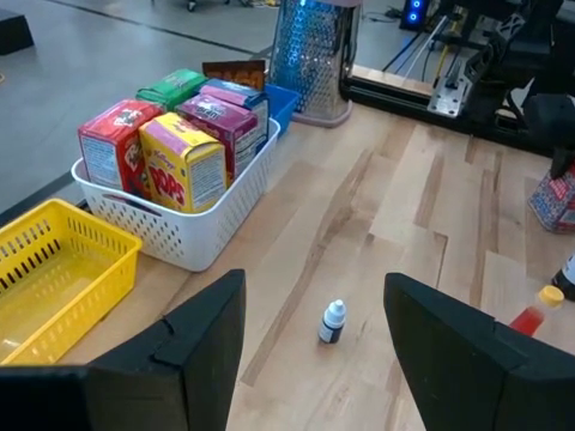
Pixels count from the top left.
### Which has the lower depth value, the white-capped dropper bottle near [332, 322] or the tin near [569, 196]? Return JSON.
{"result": "white-capped dropper bottle"}

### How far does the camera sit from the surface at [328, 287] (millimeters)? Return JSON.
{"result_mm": 387}

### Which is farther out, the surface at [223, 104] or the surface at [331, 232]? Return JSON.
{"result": "surface at [331, 232]"}

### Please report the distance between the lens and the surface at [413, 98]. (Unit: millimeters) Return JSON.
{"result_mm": 710}

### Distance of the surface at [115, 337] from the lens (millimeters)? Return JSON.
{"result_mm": 326}

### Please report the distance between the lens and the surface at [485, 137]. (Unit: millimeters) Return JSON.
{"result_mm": 650}

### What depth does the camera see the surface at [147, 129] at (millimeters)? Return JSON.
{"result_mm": 326}

